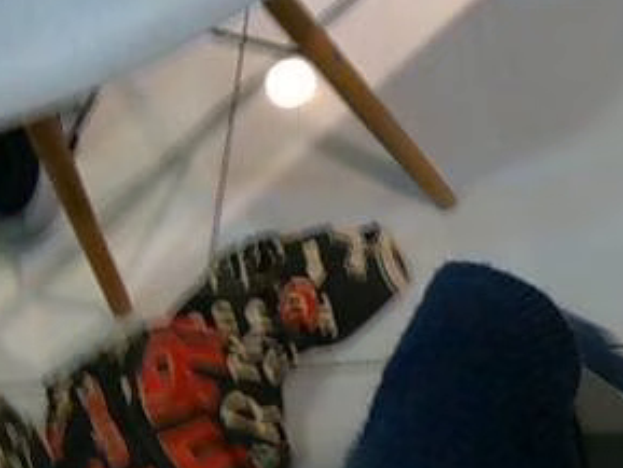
direct distance the dark navy garment near column 462, row 458–the surface at column 264, row 152	91 cm
3D distance between the surface at column 578, row 119 and the surface at column 126, row 359	49 cm
lens-to-surface at column 236, row 443 distance	78 cm
the surface at column 126, row 359 depth (from camera)	84 cm
farther item, the surface at column 104, row 14 vs the dark navy garment near column 462, row 458	the surface at column 104, row 14
depth of the surface at column 578, row 119	85 cm
closest between the surface at column 9, row 37 and the surface at column 264, row 152	the surface at column 9, row 37
